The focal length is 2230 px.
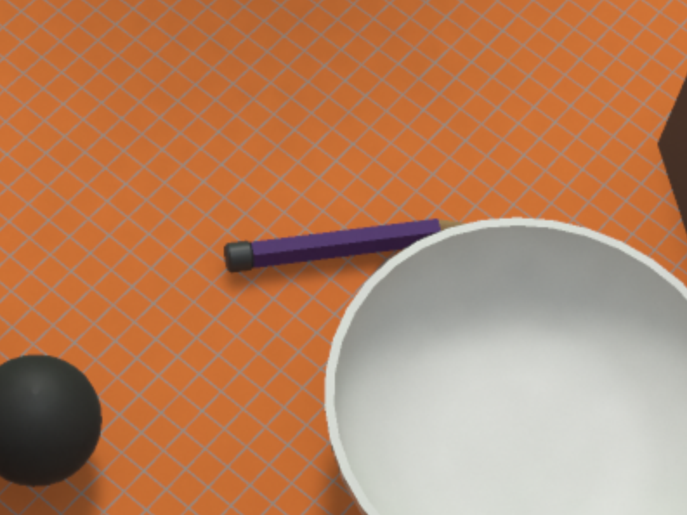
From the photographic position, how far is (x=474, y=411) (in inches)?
30.00

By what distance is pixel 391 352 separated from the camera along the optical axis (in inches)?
29.87

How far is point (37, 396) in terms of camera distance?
0.704 metres

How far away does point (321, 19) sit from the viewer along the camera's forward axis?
841mm

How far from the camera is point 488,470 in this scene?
2.466 ft

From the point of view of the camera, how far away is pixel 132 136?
2.645 ft
